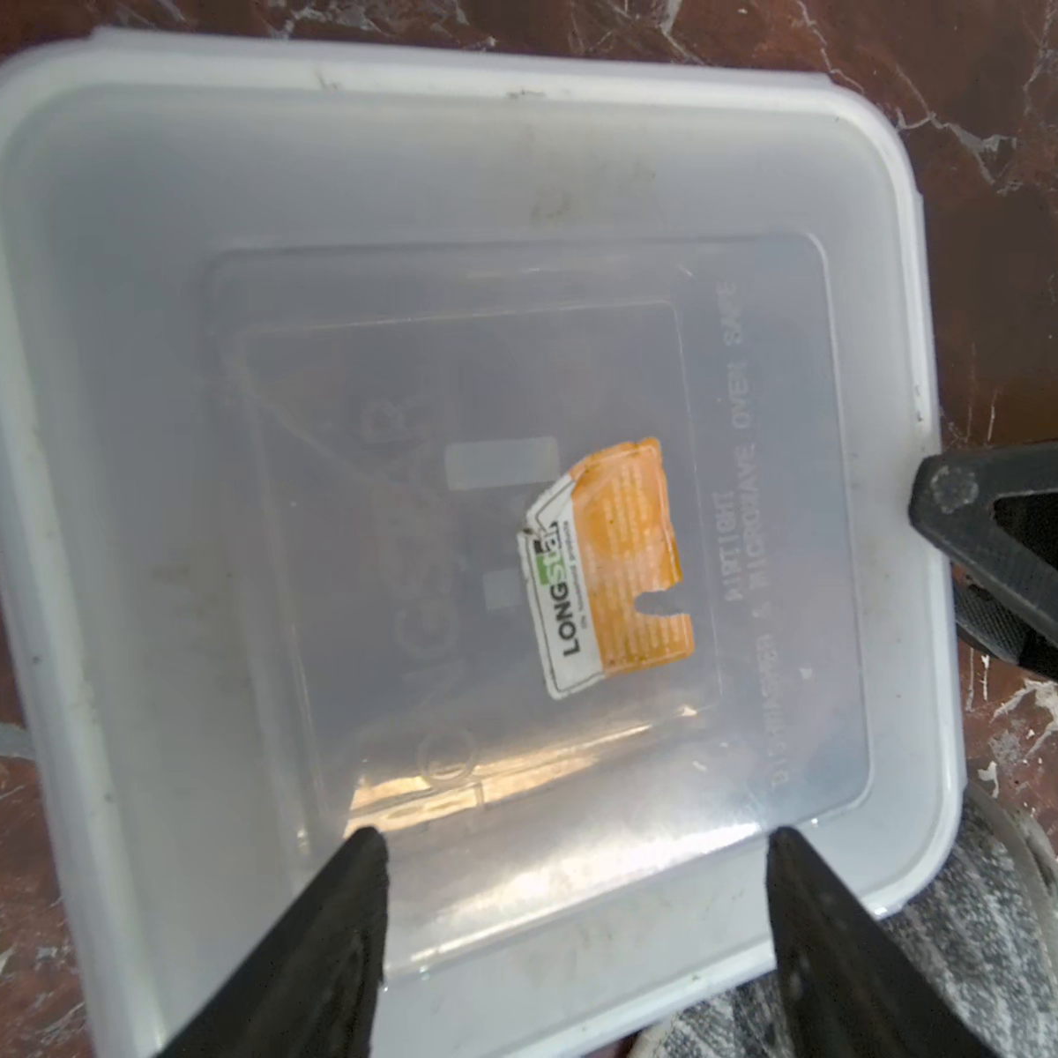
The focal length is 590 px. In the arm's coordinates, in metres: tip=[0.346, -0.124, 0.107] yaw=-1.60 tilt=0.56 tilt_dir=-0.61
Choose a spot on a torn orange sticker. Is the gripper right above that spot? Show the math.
Torn orange sticker: at (588, 619)
Going straight down, the gripper lands at: (482, 695)
Gap right in the image ~ 0.017 m
Gap up in the image ~ 0.029 m
Image right, in the arm's axes = (cos(yaw), sin(yaw)) = (cos(-1.60), sin(-1.60)) = (-0.029, -1.000)
Image up, in the arm's axes = (-sin(yaw), cos(yaw)) = (1.000, -0.029)
Move = gap right * image right + gap up * image up = 0.017 * (-0.029, -1.000) + 0.029 * (1.000, -0.029) = (0.029, -0.018) m
Goal = tip + move = (0.346, -0.124) + (0.029, -0.018) = (0.375, -0.142) m
Distance to move = sqrt(0.029**2 + (-0.018)**2) = 0.034 m
Lined up (within 0.02 m)? 0.034 >= 0.02, so no
